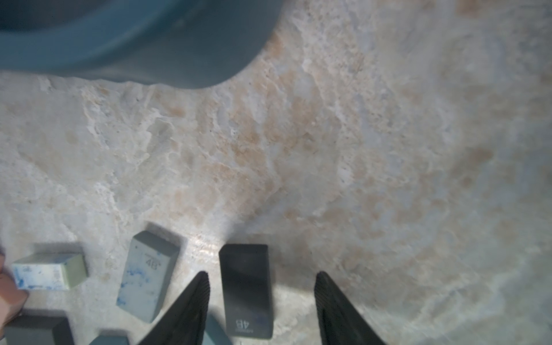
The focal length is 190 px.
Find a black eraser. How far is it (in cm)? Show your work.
Pixel: (245, 263)
Edges: (223, 293), (271, 289)
Apparent size = √((271 - 223)² + (293 - 289)²) = 48 px
True size ≈ 2.6 cm
Depth = focal length × true size / apparent size = 190 × 2.6 / 48 = 10.3 cm
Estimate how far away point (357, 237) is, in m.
0.095
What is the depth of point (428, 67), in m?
0.080
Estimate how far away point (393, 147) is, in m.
0.087
